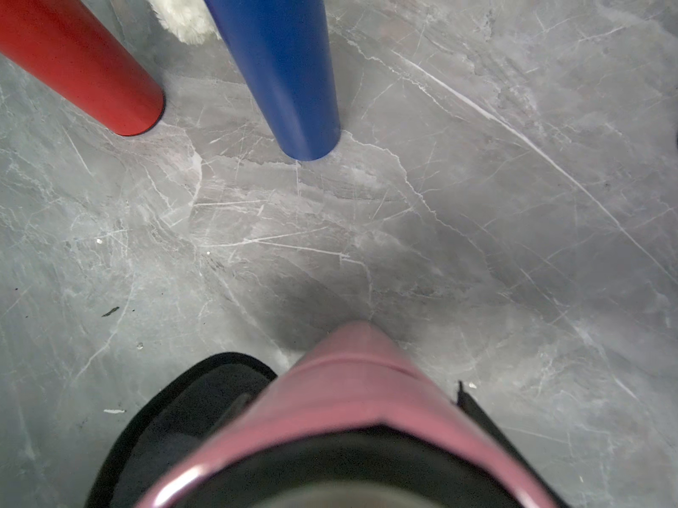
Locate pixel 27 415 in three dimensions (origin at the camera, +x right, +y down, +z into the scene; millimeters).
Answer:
(-247, 119, 236)

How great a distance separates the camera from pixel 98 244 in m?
0.253

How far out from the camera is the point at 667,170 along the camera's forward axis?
0.242m

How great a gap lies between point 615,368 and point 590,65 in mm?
254

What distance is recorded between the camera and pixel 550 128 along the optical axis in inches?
9.90

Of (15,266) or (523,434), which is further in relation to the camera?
(15,266)

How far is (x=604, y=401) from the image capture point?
22.0cm

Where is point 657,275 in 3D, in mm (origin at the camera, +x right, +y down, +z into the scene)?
(265, 17, 231)

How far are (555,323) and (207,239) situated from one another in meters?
0.297

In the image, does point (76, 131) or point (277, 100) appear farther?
point (76, 131)

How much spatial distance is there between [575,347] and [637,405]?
5.9 centimetres

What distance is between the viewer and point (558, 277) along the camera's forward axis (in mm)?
234

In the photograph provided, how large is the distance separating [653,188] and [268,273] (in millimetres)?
340

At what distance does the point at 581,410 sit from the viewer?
219 mm

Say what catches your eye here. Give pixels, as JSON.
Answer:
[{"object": "pink thermos", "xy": [358, 386]}]

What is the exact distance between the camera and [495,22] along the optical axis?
26.9 cm

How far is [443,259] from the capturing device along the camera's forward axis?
9.42 inches

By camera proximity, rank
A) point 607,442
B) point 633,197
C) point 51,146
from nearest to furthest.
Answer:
1. point 607,442
2. point 633,197
3. point 51,146
